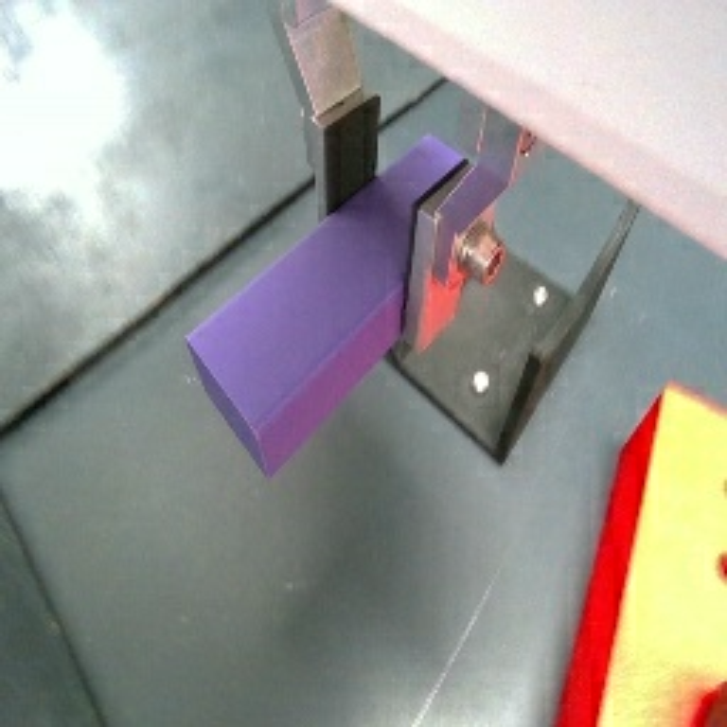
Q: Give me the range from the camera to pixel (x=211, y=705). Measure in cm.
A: 20.0 centimeters.
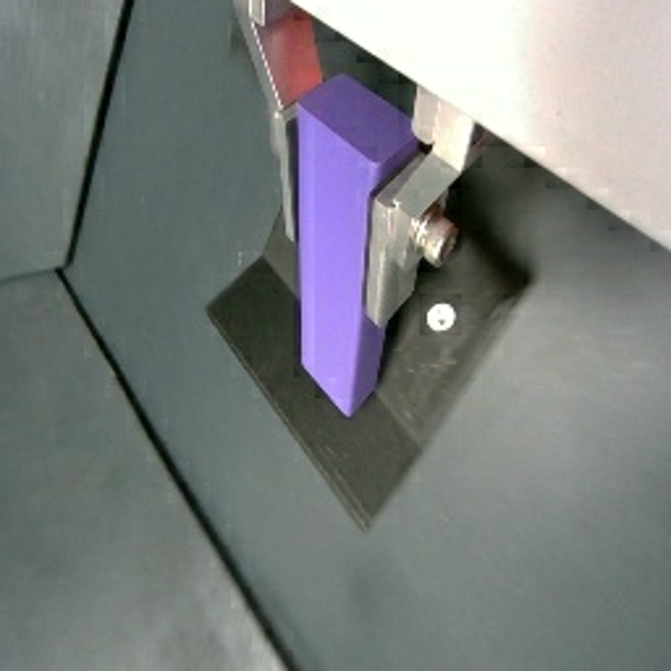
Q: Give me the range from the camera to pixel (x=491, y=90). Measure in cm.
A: 7.1 centimeters.
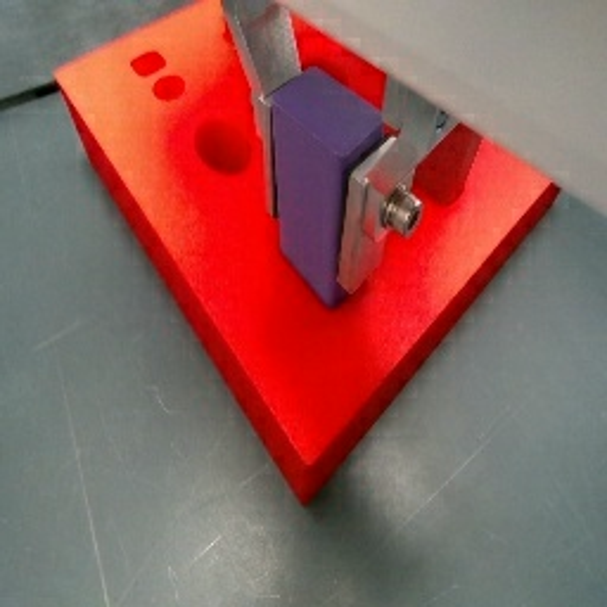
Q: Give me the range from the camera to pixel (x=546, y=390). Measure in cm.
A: 19.1 centimeters.
